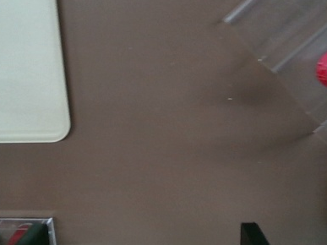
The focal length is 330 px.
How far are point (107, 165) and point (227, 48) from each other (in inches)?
10.94

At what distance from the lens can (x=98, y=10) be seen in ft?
1.580

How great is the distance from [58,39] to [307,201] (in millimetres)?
501

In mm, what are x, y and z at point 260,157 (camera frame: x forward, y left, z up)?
(551, -165, -59)

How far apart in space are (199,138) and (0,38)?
0.351 metres

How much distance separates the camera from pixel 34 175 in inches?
22.58

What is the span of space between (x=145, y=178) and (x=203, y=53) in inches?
9.23

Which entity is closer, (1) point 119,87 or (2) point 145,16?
(2) point 145,16

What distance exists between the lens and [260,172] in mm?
560

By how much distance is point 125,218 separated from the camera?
597 millimetres

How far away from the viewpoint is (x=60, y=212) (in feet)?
1.958

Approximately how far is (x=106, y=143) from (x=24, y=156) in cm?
14.6

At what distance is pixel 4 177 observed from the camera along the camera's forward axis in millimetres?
577

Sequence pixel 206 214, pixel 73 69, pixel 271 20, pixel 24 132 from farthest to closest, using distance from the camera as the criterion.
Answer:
1. pixel 206 214
2. pixel 24 132
3. pixel 73 69
4. pixel 271 20

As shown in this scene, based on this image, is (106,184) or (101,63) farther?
(106,184)

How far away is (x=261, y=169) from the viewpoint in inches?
21.97

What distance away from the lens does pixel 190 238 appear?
60.7cm

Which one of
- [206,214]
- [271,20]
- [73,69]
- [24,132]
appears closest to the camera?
[271,20]

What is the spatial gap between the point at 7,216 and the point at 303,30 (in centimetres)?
59.9

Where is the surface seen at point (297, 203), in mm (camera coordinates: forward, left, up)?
(577, -237, -143)

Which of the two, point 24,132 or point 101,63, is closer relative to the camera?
point 101,63

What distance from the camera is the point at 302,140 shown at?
1.768 ft

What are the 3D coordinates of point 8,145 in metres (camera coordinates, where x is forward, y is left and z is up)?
(0.557, 0.263, -0.039)
